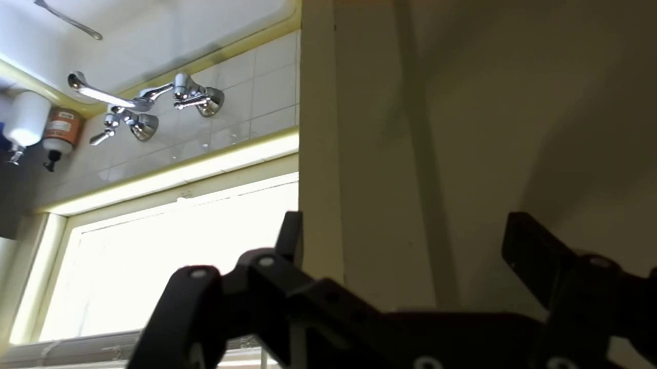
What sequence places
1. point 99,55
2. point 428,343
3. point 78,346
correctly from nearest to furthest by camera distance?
point 428,343 → point 78,346 → point 99,55

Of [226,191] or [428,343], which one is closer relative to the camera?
[428,343]

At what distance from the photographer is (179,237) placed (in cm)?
80.9

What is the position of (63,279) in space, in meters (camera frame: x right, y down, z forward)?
(-0.632, 0.221, 0.887)

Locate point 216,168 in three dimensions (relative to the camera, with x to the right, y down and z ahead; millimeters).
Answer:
(-244, -36, 796)

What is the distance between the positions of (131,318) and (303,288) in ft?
2.74

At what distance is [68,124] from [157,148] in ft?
1.05

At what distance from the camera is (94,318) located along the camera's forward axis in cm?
82.4

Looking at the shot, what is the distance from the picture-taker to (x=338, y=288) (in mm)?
96

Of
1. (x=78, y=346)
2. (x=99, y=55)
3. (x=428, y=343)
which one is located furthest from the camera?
(x=99, y=55)

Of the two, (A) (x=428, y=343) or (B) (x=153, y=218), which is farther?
(B) (x=153, y=218)

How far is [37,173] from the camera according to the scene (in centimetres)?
100.9

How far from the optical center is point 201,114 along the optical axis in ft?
2.74

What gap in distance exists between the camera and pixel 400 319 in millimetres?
92

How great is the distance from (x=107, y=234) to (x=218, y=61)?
1.624 feet

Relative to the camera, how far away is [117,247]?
0.88 meters

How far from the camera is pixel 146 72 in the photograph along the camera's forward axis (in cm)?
95.1

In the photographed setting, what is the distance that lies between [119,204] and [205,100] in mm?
381

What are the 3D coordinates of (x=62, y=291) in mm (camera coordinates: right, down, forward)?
(-628, 247, 881)

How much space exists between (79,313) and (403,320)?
0.99 m

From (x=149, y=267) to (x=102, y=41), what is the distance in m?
0.55

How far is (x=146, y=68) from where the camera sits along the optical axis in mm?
943

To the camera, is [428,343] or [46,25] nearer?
[428,343]
